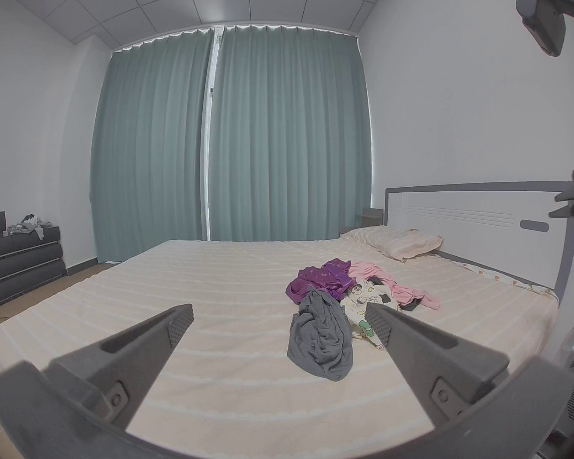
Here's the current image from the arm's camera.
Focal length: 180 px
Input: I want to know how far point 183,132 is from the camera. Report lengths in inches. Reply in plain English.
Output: In this image, the depth of point 183,132 is roughly 60.6 inches.
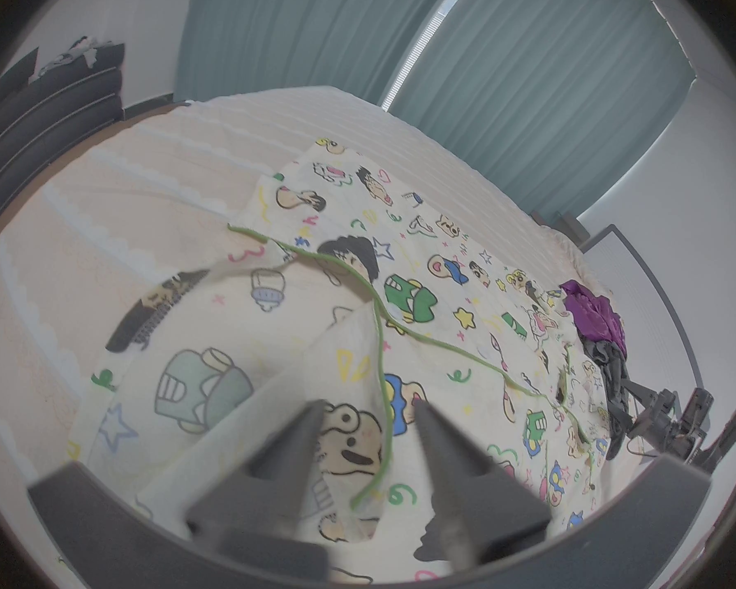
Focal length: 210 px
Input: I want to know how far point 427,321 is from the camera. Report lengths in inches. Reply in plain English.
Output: In this image, the depth of point 427,321 is roughly 6.4 inches.
